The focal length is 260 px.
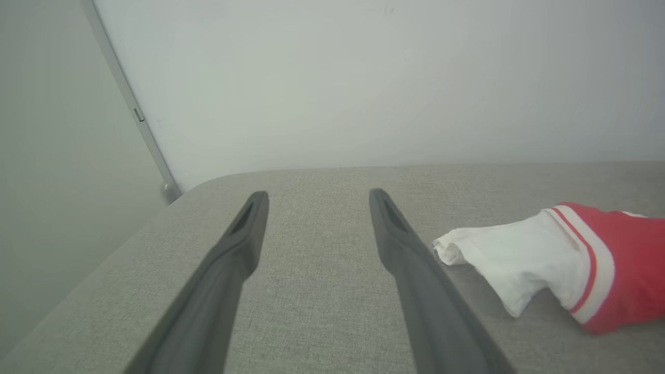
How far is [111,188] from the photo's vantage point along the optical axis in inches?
23.76

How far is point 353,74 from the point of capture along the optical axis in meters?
0.546

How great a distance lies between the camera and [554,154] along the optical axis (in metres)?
0.552

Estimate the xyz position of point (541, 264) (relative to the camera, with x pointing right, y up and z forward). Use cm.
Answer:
(15.2, -6.1, 17.6)

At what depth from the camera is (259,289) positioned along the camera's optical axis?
0.237 m

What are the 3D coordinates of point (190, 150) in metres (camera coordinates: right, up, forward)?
(-0.401, 0.083, 0.720)

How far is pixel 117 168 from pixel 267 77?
0.441 meters

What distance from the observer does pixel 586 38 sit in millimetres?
441

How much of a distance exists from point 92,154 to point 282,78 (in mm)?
468

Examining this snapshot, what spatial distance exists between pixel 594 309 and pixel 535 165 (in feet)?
0.930

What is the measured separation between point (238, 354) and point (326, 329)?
2.72 inches

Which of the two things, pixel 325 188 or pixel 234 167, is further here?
pixel 234 167

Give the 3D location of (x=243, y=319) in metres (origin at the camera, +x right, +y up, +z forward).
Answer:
(-0.075, -0.120, 0.214)

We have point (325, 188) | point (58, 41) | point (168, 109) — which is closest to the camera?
point (325, 188)

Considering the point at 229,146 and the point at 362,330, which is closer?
the point at 362,330

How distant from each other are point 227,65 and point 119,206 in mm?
444

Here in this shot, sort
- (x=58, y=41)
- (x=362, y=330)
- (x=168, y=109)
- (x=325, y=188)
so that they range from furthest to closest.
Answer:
(x=168, y=109) > (x=58, y=41) > (x=325, y=188) > (x=362, y=330)

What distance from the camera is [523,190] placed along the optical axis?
1.045 ft

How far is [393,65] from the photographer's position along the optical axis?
524 millimetres

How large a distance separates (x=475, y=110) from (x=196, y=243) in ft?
1.888

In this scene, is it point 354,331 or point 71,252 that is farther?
point 71,252

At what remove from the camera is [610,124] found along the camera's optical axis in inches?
19.74

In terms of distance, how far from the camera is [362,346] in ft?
0.600
